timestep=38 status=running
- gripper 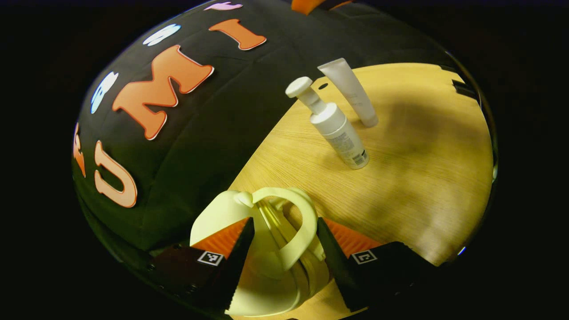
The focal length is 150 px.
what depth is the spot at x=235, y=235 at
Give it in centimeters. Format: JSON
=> {"answer_cm": 10.6}
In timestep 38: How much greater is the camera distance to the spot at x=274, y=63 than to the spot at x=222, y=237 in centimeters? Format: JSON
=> {"answer_cm": 38.0}
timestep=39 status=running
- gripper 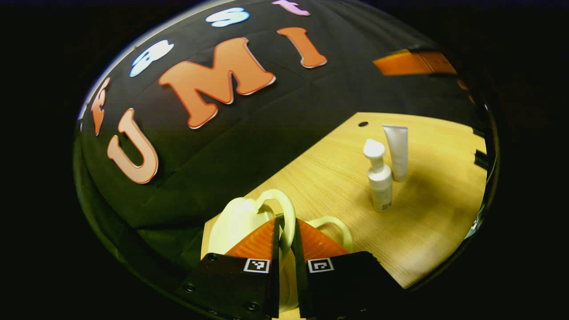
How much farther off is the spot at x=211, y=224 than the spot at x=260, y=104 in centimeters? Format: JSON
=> {"answer_cm": 9.4}
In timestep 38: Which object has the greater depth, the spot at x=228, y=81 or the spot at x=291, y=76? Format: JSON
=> {"answer": "spot at x=291, y=76"}
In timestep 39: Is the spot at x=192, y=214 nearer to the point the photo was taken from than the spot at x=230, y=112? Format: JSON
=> {"answer": false}
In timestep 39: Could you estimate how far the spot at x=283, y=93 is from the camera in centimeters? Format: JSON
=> {"answer_cm": 54.2}
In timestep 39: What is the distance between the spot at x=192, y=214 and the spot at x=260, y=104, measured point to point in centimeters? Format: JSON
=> {"answer_cm": 67.6}
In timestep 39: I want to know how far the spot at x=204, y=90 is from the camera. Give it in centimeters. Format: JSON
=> {"answer_cm": 40.2}
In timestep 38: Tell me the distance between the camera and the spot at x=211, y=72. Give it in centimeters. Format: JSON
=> {"answer_cm": 40.6}
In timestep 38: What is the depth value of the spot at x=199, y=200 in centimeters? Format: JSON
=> {"answer_cm": 55.7}
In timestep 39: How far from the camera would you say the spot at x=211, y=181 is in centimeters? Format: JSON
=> {"answer_cm": 56.6}
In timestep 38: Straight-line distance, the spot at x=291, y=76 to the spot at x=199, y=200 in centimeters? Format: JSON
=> {"answer_cm": 78.1}
